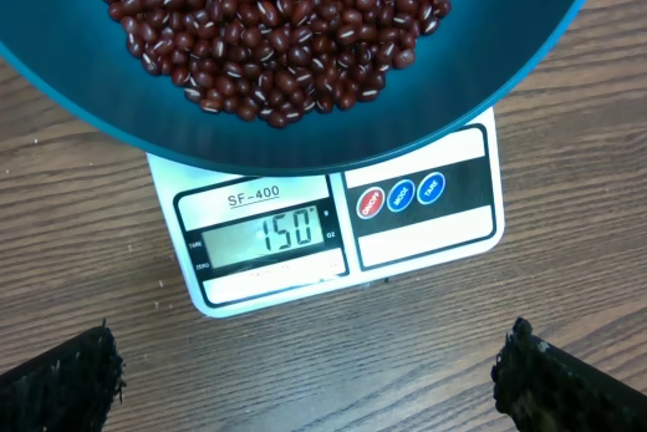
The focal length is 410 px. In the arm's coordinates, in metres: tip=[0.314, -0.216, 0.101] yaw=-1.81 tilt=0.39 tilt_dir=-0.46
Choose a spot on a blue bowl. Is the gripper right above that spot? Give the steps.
Blue bowl: pixel (44, 23)
Going straight down, the gripper lands at: (297, 266)
Error right in the image ≈ -0.071 m
Error up in the image ≈ 0.081 m
Image right, in the arm's axes = (cos(yaw), sin(yaw)) = (cos(-1.81), sin(-1.81)) = (-0.237, -0.972)
Image up, in the arm's axes = (-sin(yaw), cos(yaw)) = (0.972, -0.237)
Move = error right * image right + error up * image up = -0.071 * (-0.237, -0.972) + 0.081 * (0.972, -0.237) = (0.096, 0.050) m
New position = tip + move = (0.314, -0.216) + (0.096, 0.050) = (0.410, -0.166) m
Distance to move = sqrt(0.096^2 + 0.050^2) = 0.108 m
Lined up (within 0.02 m)? 0.108 >= 0.02, so no
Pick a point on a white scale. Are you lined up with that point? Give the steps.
White scale: pixel (284, 239)
Going straight down, the gripper lands at: (297, 266)
Error right in the image ≈ -0.006 m
Error up in the image ≈ 0.012 m
Image right, in the arm's axes = (cos(yaw), sin(yaw)) = (cos(-1.81), sin(-1.81)) = (-0.237, -0.972)
Image up, in the arm's axes = (-sin(yaw), cos(yaw)) = (0.972, -0.237)
Move = error right * image right + error up * image up = -0.006 * (-0.237, -0.972) + 0.012 * (0.972, -0.237) = (0.013, 0.003) m
New position = tip + move = (0.314, -0.216) + (0.013, 0.003) = (0.327, -0.213) m
Distance to move = sqrt(0.013^2 + 0.003^2) = 0.013 m
Lined up (within 0.02 m)? 0.013 < 0.02, so yes
